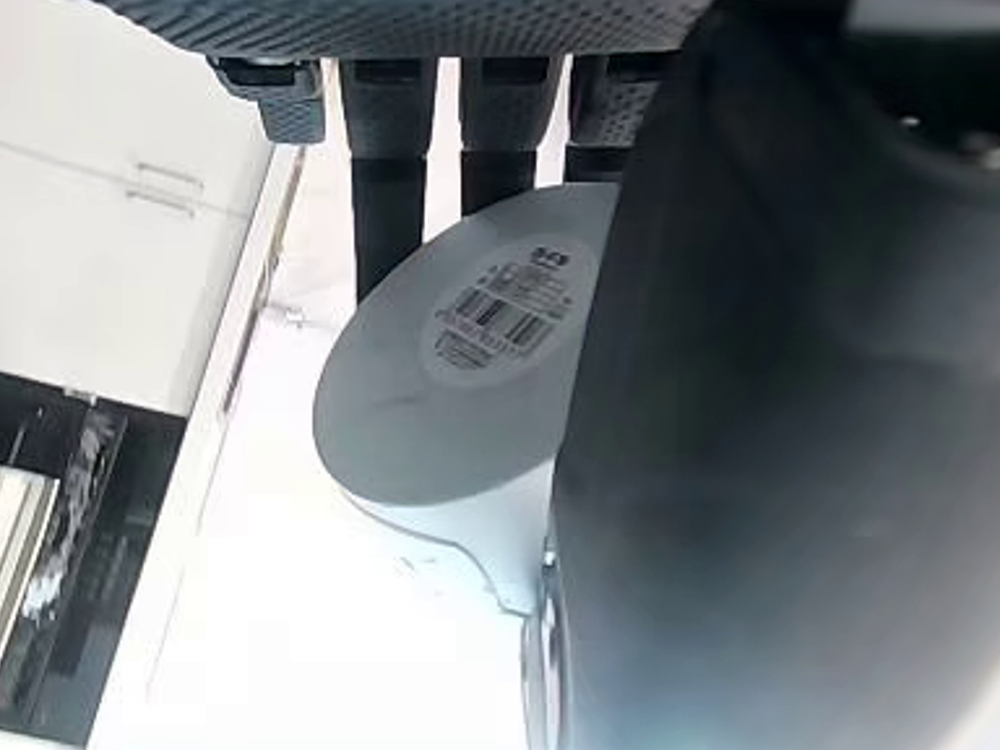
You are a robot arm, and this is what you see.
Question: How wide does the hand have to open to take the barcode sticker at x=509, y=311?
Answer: Width-wise, the barcode sticker at x=509, y=311 comes in at 1.2 in.

